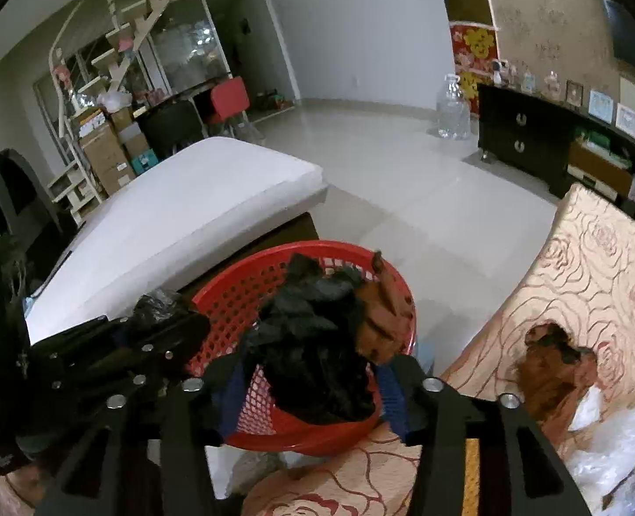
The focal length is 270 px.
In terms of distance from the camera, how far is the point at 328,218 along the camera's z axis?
3.670 feet

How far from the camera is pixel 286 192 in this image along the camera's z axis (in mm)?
497

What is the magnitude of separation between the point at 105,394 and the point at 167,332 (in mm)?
56

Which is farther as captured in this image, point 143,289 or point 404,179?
point 404,179

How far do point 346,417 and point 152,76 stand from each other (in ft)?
11.677

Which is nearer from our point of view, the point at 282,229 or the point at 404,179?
the point at 282,229

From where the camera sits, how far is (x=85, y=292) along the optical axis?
38.4cm

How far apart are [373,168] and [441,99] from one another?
0.730 metres

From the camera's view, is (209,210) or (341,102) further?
(341,102)

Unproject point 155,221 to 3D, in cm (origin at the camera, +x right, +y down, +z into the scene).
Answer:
(-34.5, -8.1, 50.2)

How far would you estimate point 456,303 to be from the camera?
0.688 metres

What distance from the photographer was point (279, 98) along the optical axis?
3459 mm

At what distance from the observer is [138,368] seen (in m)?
0.106

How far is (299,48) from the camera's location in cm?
255.4

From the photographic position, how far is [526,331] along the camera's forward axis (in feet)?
0.662

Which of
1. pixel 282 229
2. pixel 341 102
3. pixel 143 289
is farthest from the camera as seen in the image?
pixel 341 102

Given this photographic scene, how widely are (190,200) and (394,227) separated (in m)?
0.718

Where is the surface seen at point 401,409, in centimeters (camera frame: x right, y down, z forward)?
(2.6, 4.5, 7.0)

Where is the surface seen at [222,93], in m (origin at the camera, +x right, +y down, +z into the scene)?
(-0.779, -1.369, 1.840)

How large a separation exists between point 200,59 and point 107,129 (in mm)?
1713

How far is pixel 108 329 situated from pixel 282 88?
410.9 cm

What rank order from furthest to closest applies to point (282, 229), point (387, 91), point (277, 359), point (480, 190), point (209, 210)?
point (387, 91), point (480, 190), point (282, 229), point (209, 210), point (277, 359)

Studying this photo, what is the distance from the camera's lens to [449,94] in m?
1.321
